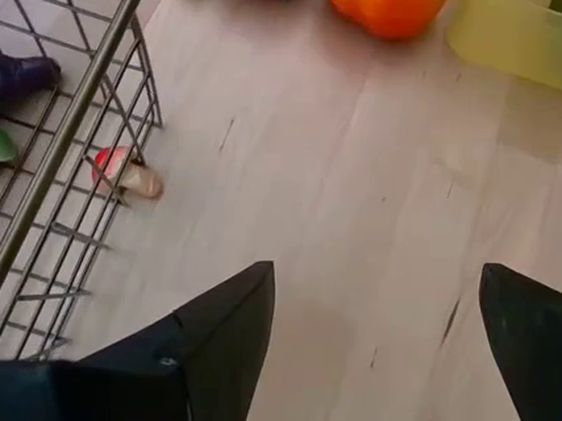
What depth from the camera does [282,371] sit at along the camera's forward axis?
236mm

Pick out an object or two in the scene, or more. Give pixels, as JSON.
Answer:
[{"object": "wire basket", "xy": [62, 176]}]

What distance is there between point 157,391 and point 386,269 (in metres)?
0.21

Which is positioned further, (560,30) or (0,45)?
(0,45)

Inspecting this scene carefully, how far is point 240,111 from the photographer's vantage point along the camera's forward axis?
26.6 cm

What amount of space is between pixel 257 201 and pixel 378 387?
0.416ft

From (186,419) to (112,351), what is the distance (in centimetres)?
1.5

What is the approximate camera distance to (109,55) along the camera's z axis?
132mm

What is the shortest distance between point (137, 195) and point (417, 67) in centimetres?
19.6

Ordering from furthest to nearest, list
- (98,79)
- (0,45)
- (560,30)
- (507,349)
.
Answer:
1. (0,45)
2. (560,30)
3. (98,79)
4. (507,349)

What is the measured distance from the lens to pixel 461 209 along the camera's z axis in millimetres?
259

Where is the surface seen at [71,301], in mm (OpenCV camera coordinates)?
(-110, 49, 239)

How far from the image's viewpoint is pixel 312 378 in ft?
0.77

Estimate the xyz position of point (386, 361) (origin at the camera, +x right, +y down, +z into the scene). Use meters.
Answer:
(0.060, 0.086, 0.239)

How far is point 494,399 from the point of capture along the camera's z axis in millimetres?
236

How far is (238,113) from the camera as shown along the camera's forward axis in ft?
0.87

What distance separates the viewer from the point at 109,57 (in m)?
0.13
